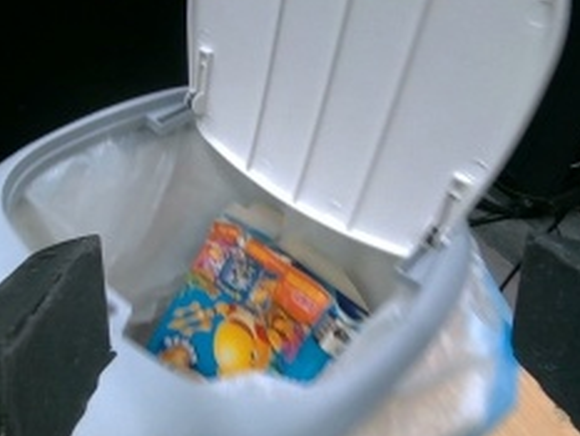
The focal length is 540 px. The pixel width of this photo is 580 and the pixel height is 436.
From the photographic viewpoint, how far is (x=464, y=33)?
0.20 m

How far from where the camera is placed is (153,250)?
1.059 feet

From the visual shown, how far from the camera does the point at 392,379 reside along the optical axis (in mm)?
181

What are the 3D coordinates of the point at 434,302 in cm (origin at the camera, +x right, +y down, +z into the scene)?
(5.4, 3.2, 20.4)

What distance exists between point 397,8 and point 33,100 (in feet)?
4.76

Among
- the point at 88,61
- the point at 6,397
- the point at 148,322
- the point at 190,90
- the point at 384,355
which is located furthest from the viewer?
the point at 88,61

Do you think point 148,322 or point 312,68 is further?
point 148,322

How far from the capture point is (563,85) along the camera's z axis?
156.5 cm

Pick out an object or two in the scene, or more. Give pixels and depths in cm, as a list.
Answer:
- packet (255,320): 33.9 cm
- lid (372,63): 22.8 cm

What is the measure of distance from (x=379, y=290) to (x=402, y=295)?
0.07 meters

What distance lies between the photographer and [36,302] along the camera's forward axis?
7.1cm

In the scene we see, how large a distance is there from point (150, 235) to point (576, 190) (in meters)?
1.73

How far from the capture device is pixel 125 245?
0.30 metres

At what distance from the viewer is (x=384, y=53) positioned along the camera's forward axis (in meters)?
0.22

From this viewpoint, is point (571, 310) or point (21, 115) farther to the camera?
point (21, 115)

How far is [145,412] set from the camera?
15.2 centimetres

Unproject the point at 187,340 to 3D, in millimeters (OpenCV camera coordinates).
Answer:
(-67, 80, 349)

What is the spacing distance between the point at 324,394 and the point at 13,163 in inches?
6.49
